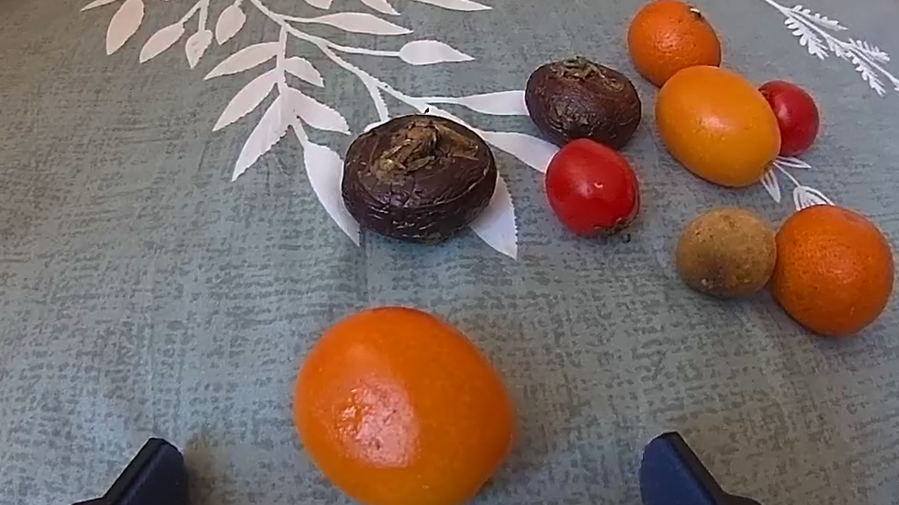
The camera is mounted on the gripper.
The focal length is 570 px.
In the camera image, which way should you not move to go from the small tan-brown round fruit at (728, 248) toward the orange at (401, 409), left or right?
Right.

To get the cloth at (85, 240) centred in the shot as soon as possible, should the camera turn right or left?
Left.

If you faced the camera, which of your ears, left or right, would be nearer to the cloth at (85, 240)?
Right.

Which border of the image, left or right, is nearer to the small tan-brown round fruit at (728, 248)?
Right.

